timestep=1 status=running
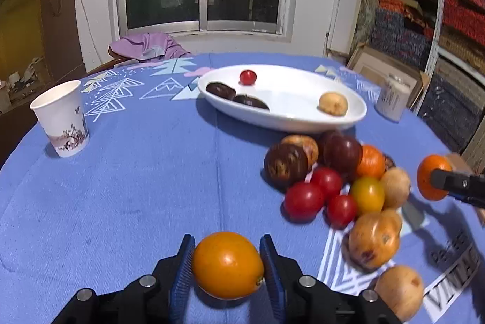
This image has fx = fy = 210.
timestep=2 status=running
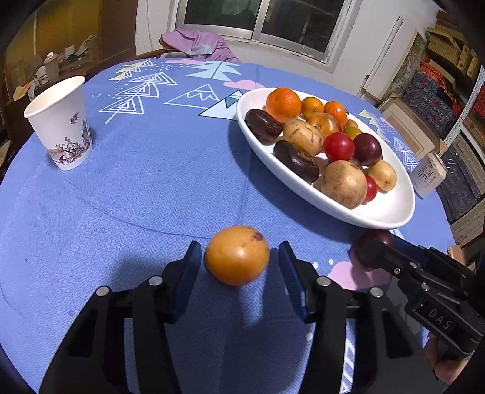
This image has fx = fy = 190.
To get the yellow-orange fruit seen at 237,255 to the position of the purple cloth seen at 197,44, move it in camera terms 21.0 cm to the left, 81.0 cm up and 57.3 cm forward.
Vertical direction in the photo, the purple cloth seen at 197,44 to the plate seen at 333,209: down.
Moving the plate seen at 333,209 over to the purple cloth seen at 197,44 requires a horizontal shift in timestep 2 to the left.
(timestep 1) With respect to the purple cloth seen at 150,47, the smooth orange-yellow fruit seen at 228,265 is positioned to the right in the frame.
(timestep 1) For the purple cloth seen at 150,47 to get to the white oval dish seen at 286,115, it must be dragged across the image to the right.
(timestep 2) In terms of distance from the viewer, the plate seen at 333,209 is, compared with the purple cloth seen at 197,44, closer.
